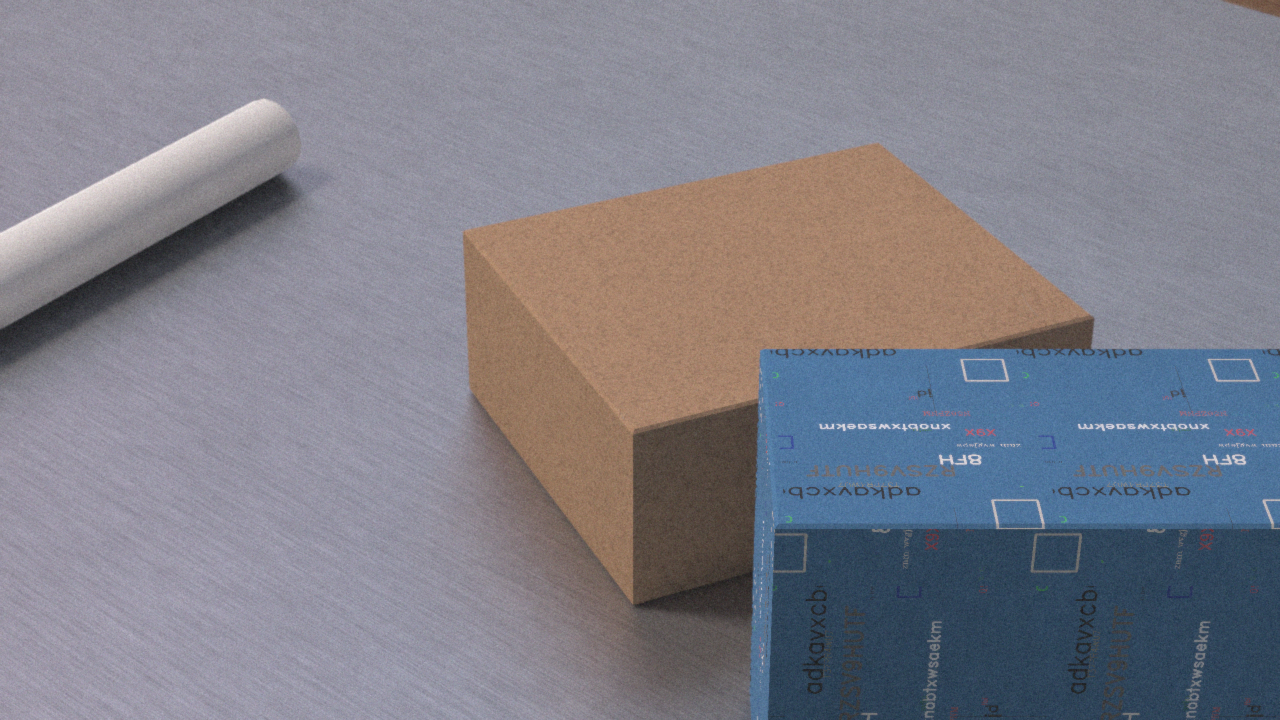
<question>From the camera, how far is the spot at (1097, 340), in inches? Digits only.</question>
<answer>28</answer>
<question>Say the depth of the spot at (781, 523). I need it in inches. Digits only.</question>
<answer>18</answer>
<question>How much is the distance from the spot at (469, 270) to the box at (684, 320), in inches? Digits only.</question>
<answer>3</answer>
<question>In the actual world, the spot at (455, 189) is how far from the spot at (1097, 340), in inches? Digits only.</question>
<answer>9</answer>
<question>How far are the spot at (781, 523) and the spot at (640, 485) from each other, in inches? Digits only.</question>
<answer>5</answer>
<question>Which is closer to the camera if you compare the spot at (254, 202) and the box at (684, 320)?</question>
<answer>box at (684, 320)</answer>
